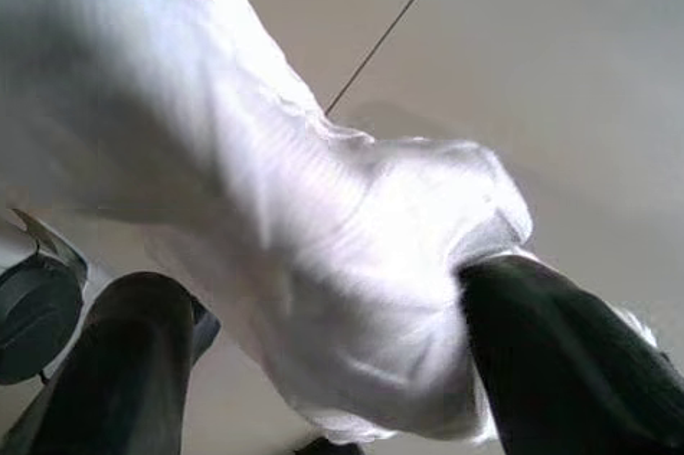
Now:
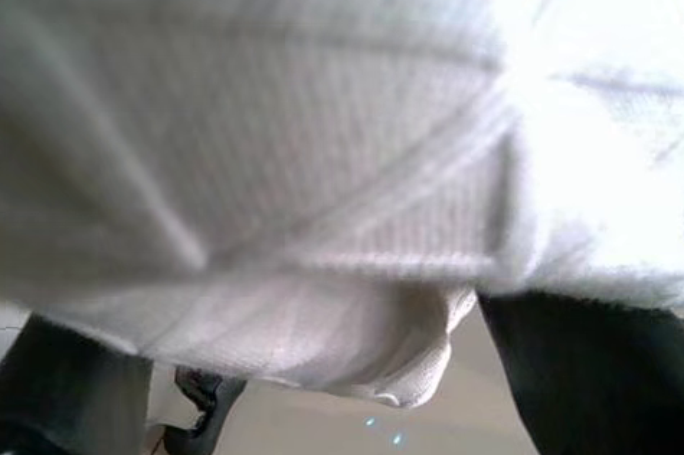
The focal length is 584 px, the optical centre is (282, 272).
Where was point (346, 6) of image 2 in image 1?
out of view
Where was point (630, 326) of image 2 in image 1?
on the gripper
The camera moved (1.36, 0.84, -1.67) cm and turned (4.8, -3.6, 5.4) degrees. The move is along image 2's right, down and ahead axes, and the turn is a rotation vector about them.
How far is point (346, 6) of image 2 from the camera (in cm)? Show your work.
Same point in image 1: out of view, so can't triangulate
Estimated depth ≈ 6.1 cm
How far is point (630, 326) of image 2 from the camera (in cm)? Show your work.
Same point in image 1: it moves with the camera, so can't triangulate
Estimated depth ≈ 6.7 cm
